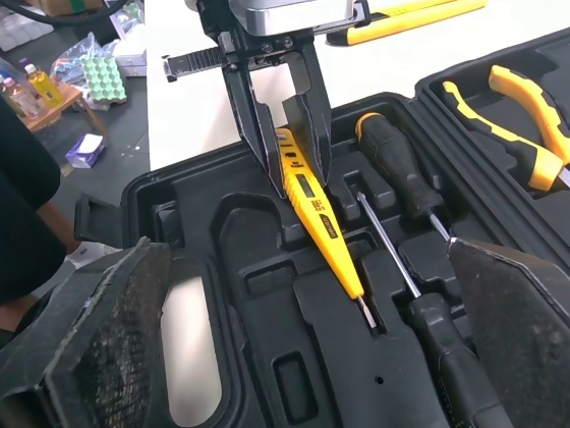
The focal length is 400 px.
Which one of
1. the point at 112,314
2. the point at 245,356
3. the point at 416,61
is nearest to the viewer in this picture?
the point at 112,314

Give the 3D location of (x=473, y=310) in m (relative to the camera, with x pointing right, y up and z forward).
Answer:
(0.042, -0.021, 0.088)

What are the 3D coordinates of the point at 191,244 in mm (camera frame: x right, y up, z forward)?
(-52, -17, 224)

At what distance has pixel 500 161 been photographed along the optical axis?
21.2 centimetres

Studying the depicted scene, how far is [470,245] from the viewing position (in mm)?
88

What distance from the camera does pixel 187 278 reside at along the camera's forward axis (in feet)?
0.736

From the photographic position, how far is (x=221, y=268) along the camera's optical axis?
21.4cm

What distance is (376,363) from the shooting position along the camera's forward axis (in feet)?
0.552

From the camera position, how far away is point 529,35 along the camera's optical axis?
306mm

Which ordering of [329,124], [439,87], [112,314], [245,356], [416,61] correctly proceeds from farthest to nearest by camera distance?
[416,61] > [439,87] > [329,124] > [245,356] > [112,314]

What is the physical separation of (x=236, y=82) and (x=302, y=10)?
68 mm

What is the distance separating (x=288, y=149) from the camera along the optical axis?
9.30 inches

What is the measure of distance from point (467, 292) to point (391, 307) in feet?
0.313

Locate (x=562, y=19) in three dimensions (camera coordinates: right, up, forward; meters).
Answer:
(0.215, 0.151, 0.308)

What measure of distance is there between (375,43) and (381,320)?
0.841 feet

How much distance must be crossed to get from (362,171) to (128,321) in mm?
182

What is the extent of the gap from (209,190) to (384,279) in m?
0.119

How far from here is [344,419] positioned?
157 millimetres

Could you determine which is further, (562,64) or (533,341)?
(562,64)

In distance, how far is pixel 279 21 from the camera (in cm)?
13.9

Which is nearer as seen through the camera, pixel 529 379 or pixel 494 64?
pixel 529 379

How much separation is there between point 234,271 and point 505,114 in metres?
0.182
